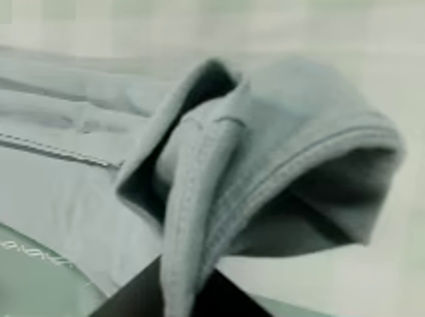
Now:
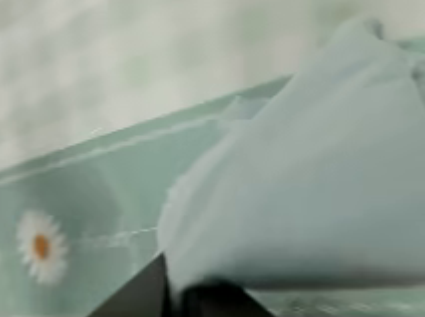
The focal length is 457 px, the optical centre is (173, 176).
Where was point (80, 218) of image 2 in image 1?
out of view
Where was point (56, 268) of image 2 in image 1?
out of view
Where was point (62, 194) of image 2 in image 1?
out of view
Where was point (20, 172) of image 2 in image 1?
out of view
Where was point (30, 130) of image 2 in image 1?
out of view
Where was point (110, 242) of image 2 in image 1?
out of view
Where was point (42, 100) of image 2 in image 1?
out of view
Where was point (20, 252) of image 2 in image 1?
out of view
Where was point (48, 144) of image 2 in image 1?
out of view
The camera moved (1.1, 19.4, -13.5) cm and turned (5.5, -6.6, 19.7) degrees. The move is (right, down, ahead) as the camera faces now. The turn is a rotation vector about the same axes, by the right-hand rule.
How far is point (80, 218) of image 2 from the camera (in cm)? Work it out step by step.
Same point in image 1: out of view, so can't triangulate
Estimated depth ≈ 65.4 cm
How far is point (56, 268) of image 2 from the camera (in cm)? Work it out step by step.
Same point in image 1: out of view, so can't triangulate
Estimated depth ≈ 70.1 cm
